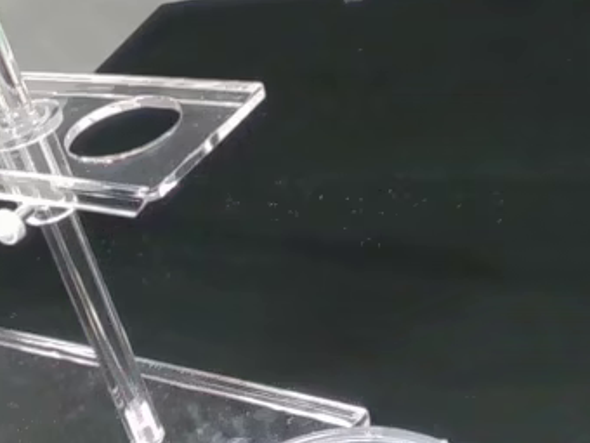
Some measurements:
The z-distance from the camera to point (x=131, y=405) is 50.5 cm.
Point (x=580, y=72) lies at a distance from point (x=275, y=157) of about 21.8 cm.
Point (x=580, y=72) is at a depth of 72.7 cm.
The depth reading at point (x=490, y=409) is 49.5 cm.
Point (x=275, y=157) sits 73.1 cm from the camera.
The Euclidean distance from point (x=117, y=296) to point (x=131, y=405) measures 14.3 cm.
